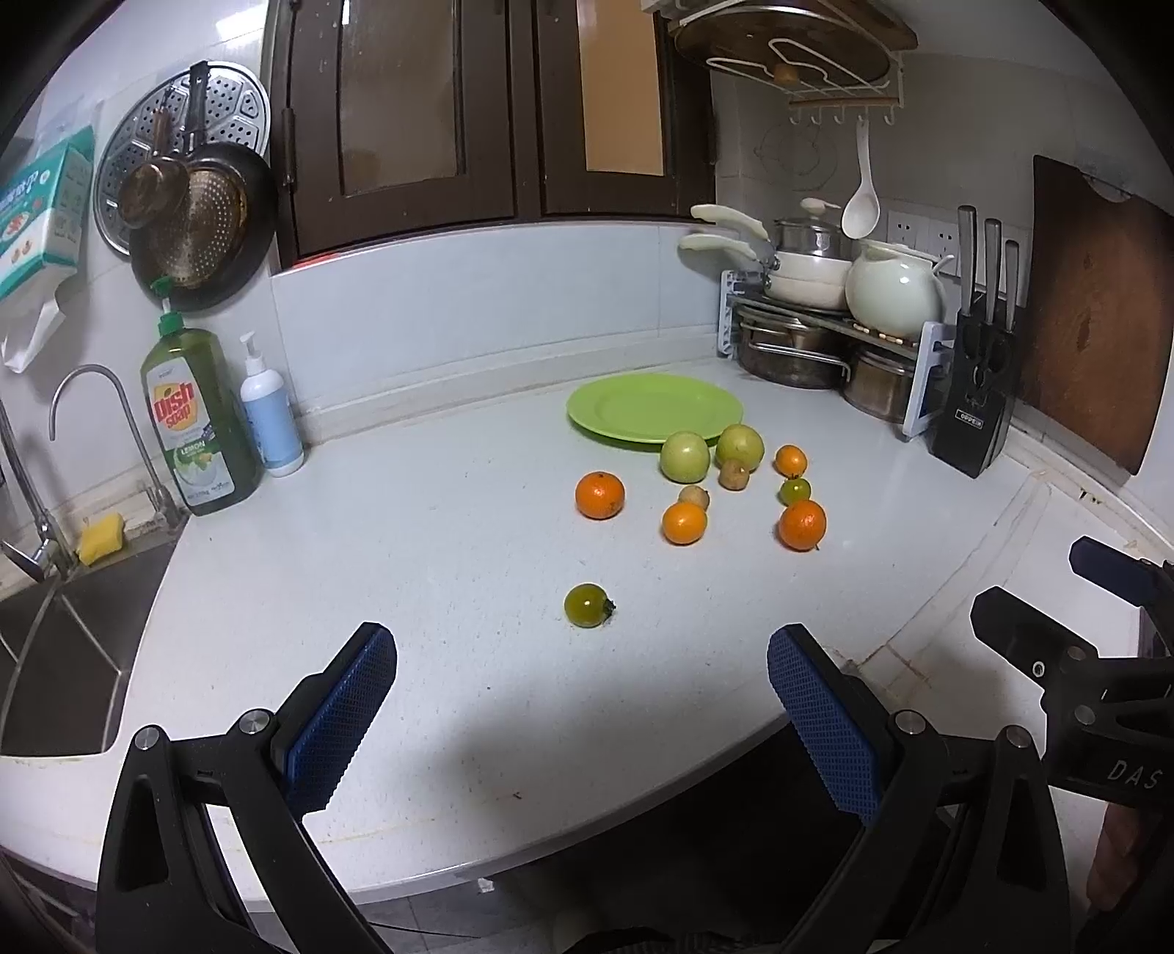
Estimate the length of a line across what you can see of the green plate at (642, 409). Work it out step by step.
Physical size ≈ 22.1 cm
Opposite edges: (567, 408), (742, 408)
Size in the image = 742 - 567 = 175 px
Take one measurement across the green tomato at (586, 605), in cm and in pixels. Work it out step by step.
Physical size ≈ 2.9 cm
Opposite edges: (573, 587), (600, 624)
Size in the image = √((600 - 573)² + (624 - 587)²) = 46 px
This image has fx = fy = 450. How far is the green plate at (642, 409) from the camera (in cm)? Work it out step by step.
Distance = focal length × physical size / size in the image = 450 × 22.1 / 175 = 56.8 cm
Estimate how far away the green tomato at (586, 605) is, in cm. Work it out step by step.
Distance = focal length × physical size / size in the image = 450 × 2.9 / 46 = 28.4 cm
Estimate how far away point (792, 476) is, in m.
0.425
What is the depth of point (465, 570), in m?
0.339
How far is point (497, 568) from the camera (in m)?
0.342
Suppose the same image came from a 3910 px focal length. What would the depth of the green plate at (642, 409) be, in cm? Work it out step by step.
Distance = focal length × physical size / size in the image = 3910 × 22.1 / 175 = 493.8 cm
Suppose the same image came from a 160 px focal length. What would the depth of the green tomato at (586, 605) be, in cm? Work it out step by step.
Distance = focal length × physical size / size in the image = 160 × 2.9 / 46 = 10.1 cm
